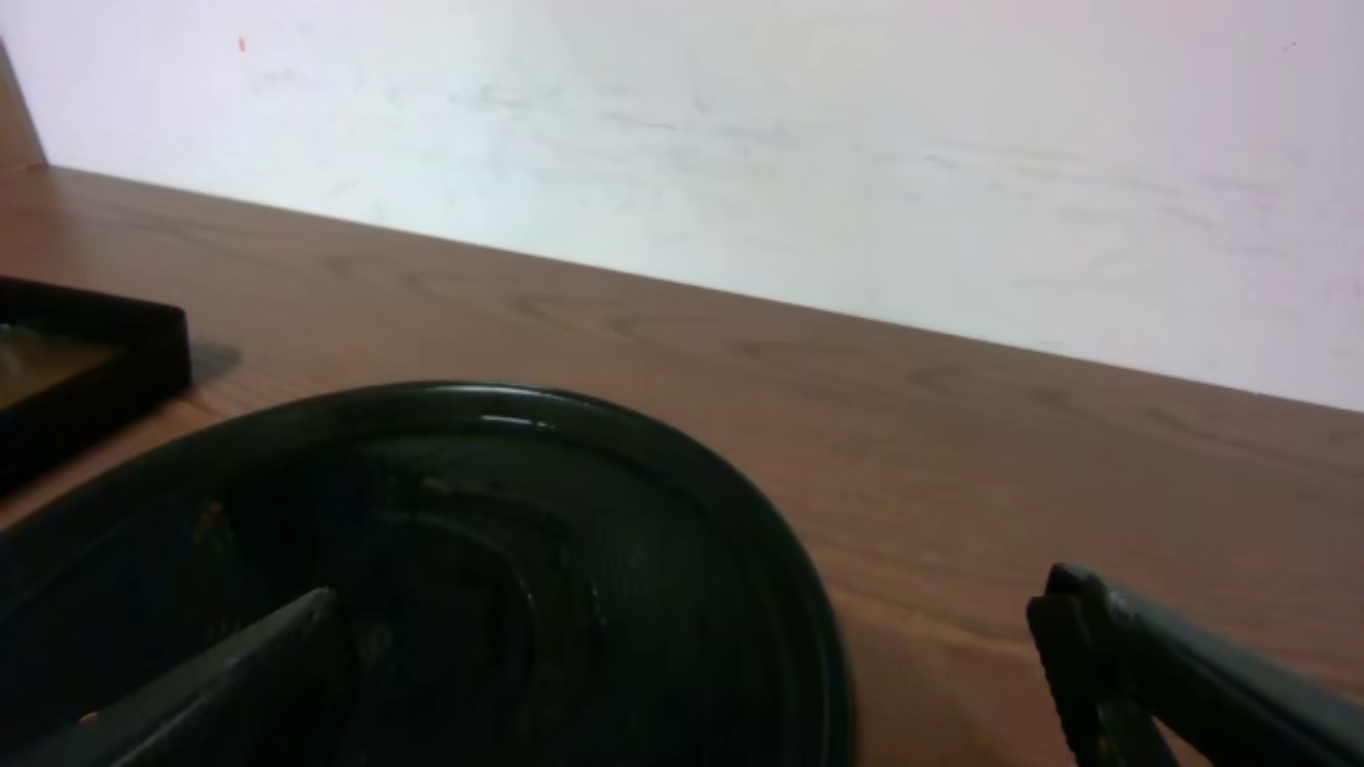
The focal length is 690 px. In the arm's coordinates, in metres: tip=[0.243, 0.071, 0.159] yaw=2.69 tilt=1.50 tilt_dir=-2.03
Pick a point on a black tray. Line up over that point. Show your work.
Black tray: at (65, 403)
Going straight down, the gripper lands: below the image
Error right in the image ≈ -0.319 m
Error up in the image ≈ 0.246 m
Image right, in the arm's axes = (cos(yaw), sin(yaw)) = (cos(2.69), sin(2.69)) = (-0.900, 0.436)
Image up, in the arm's axes = (-sin(yaw), cos(yaw)) = (-0.436, -0.900)
Move = error right × image right + error up × image up = -0.319 × (-0.900, 0.436) + 0.246 × (-0.436, -0.900) = (0.180, -0.360) m
Target = tip + move = (0.243, 0.071) + (0.180, -0.360) = (0.423, -0.289) m
Distance to move = √(0.180² + (-0.360)²) = 0.402 m
Lined up before the move (within 0.02 m)? 0.402 ≥ 0.02, so no
